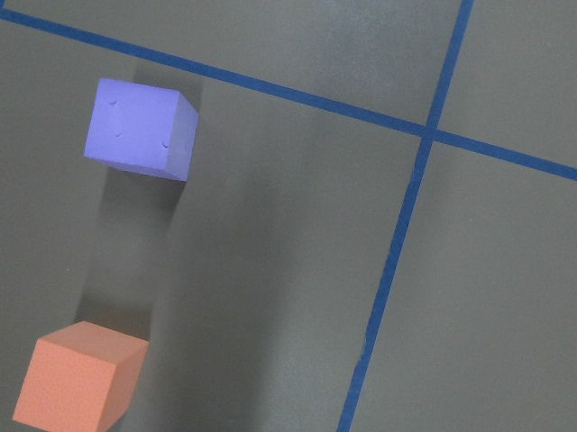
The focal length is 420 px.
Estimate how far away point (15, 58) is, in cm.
36.8
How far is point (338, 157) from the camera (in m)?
0.359
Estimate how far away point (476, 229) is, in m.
0.354
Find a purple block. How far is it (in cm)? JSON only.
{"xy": [142, 125], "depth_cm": 30.3}
